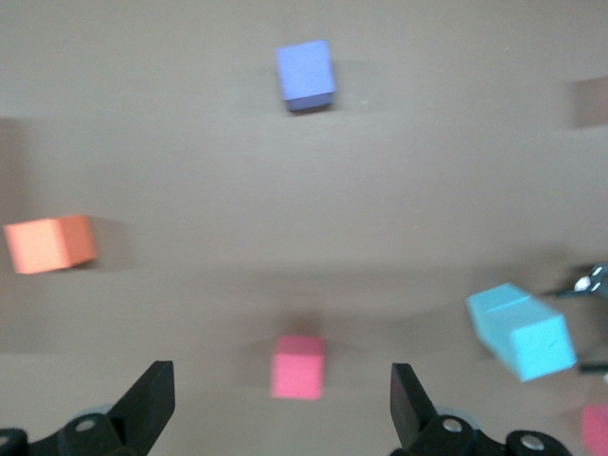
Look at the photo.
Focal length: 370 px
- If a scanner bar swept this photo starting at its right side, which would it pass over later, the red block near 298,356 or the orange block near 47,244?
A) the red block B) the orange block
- B
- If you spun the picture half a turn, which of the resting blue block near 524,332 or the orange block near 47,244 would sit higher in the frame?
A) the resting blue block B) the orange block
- A
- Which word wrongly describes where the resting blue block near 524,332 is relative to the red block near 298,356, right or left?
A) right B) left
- B
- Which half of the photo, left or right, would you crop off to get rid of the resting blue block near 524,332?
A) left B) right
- B
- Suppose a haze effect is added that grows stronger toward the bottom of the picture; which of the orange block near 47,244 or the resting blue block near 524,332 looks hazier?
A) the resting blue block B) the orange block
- A
